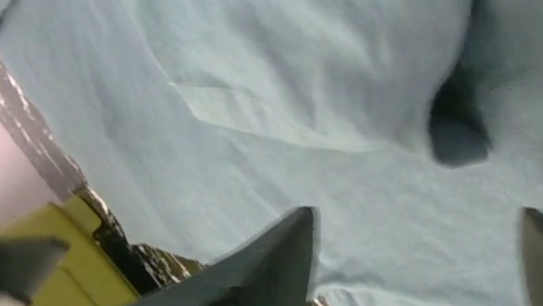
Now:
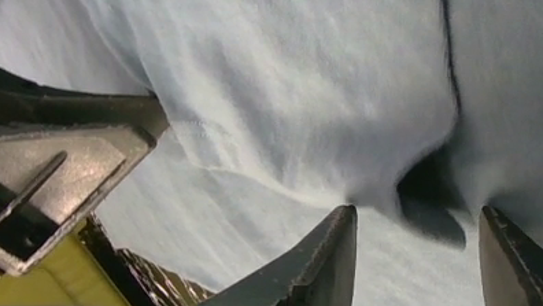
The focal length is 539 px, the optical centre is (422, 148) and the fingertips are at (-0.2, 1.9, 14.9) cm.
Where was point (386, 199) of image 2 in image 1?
[415, 141]
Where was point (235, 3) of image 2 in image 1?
out of view
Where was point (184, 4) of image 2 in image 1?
out of view
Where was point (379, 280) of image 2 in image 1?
[406, 226]
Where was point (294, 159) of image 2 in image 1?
[323, 109]
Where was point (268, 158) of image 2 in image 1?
[301, 108]
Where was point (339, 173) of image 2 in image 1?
[368, 119]
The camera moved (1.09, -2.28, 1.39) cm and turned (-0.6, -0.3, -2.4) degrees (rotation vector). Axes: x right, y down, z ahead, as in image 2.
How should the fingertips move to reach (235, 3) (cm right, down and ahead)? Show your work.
Match in image 1: out of view, so can't triangulate
Estimated depth ≈ 17.4 cm
Right of the camera = (x - centre x) * depth / focal length = (235 - 422) * 17.4 / 539 = -6.0 cm
Down from the camera = (y - centre y) * depth / focal length = (3 - 148) * 17.4 / 539 = -4.7 cm
From the fingertips = (right, down, depth) - fingertips = (-6.0, -4.7, 17.4) - (-0.2, 1.9, 14.9) = (-5.8, -6.6, 2.5) cm
Between the fingers? no
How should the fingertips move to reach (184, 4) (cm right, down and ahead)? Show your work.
Match in image 1: out of view, so can't triangulate
Estimated depth ≈ 19.9 cm
Right of the camera = (x - centre x) * depth / focal length = (184 - 422) * 19.9 / 539 = -8.8 cm
Down from the camera = (y - centre y) * depth / focal length = (4 - 148) * 19.9 / 539 = -5.3 cm
From the fingertips = (right, down, depth) - fingertips = (-8.8, -5.3, 19.9) - (-0.2, 1.9, 14.9) = (-8.6, -7.2, 5.0) cm
Between the fingers? no
